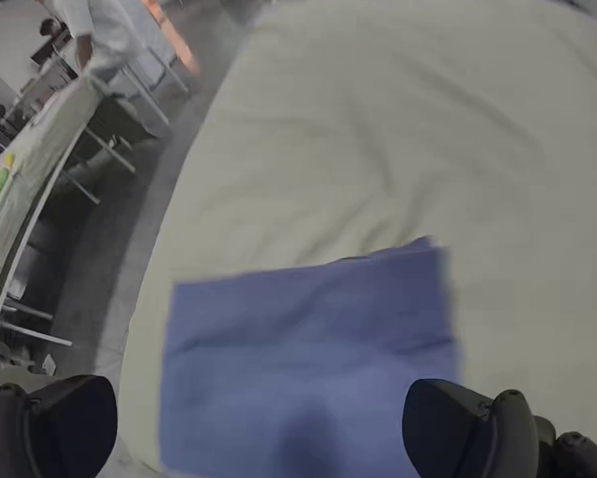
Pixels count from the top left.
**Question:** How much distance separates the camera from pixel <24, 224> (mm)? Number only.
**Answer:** 599

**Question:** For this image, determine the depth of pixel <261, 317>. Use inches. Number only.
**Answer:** 9.2

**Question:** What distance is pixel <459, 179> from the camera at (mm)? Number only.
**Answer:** 270

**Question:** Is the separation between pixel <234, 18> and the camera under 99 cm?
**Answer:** Nope.

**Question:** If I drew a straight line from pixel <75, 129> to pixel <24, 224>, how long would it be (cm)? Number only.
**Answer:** 43.1

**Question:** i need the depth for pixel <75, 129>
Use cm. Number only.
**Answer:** 78.8

